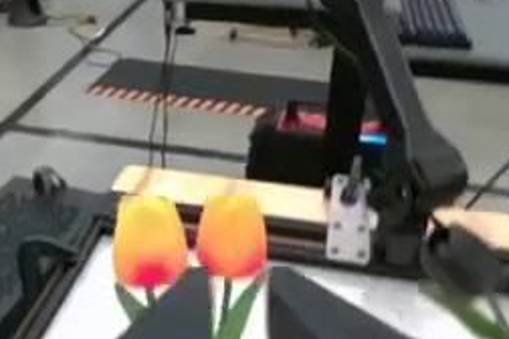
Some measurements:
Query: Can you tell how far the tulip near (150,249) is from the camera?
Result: 29 cm.
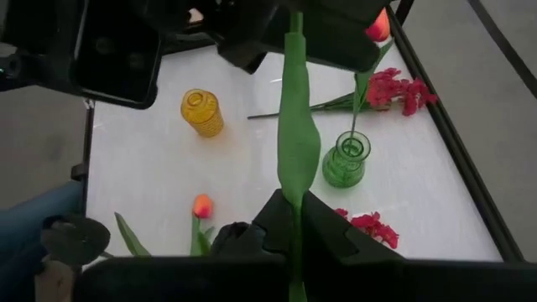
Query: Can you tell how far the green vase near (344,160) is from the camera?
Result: 41 cm.
